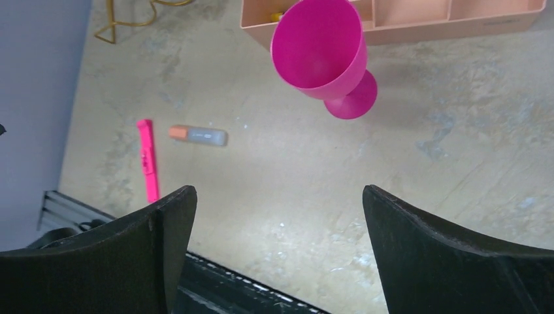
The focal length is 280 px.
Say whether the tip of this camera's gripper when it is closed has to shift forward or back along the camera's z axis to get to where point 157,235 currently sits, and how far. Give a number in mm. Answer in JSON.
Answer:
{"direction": "back", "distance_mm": 46}

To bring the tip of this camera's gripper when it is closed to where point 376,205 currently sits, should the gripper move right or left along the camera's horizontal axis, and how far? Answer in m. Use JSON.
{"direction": "right", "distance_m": 0.045}

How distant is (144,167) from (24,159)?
0.330 m

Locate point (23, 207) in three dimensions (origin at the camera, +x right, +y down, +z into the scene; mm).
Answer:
(-598, 106, 647)

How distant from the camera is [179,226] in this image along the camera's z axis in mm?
125

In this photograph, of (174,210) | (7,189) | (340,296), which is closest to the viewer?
(174,210)

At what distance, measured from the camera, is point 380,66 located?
0.379 m

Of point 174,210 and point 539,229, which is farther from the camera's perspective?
point 539,229

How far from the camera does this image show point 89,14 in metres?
0.654

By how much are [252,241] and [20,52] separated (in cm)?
61.8

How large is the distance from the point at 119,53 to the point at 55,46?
16.0cm

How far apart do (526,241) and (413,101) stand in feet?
0.652

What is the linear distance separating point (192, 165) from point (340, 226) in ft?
0.909

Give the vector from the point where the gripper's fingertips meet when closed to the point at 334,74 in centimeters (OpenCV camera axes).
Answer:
(6.4, -11.9, 18.9)

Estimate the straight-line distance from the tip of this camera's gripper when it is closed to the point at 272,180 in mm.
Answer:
288

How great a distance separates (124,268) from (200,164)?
0.426 metres

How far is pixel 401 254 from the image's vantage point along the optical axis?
10.3cm

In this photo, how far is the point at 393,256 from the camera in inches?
4.33

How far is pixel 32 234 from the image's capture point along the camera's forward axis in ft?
2.228

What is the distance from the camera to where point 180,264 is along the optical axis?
126 millimetres

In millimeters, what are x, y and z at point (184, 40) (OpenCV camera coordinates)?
(-182, -226, 525)

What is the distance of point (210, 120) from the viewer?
0.491m

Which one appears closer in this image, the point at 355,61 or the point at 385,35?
the point at 355,61

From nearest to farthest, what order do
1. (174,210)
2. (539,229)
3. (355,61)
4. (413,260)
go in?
(413,260) → (174,210) → (355,61) → (539,229)

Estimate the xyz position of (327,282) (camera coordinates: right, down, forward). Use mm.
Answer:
(63, 168, 395)

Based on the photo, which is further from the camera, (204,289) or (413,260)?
(204,289)

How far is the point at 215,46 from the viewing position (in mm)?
494
